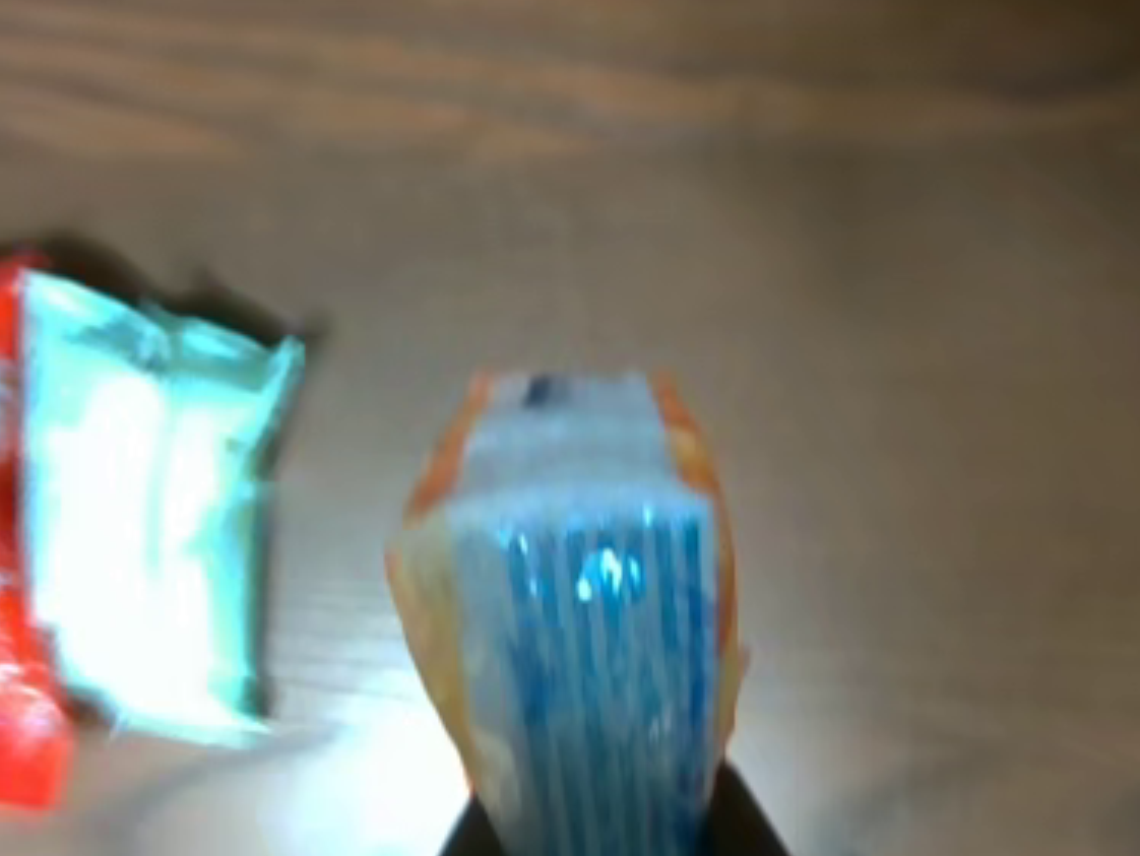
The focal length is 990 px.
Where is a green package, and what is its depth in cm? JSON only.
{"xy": [160, 391], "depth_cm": 27.1}
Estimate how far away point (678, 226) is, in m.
0.284
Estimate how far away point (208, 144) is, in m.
0.291
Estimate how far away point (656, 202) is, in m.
0.284
